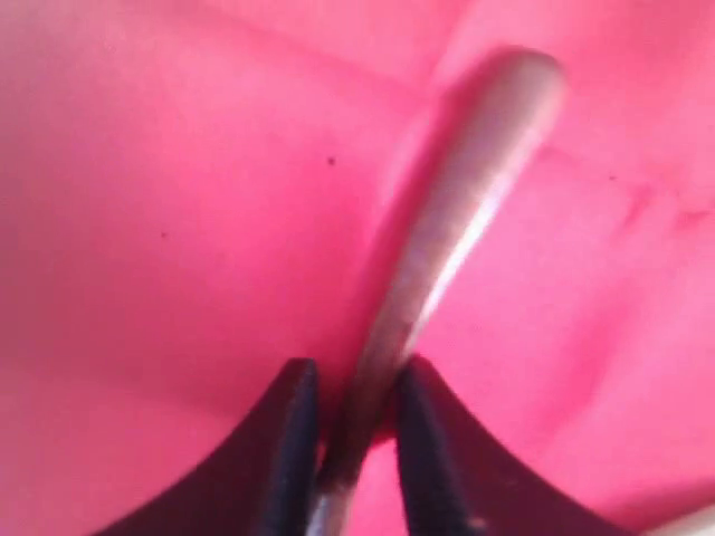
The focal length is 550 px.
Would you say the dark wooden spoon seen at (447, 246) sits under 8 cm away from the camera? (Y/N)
N
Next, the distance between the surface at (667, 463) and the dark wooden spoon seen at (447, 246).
6.7 cm
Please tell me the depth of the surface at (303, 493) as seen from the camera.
10.8 cm
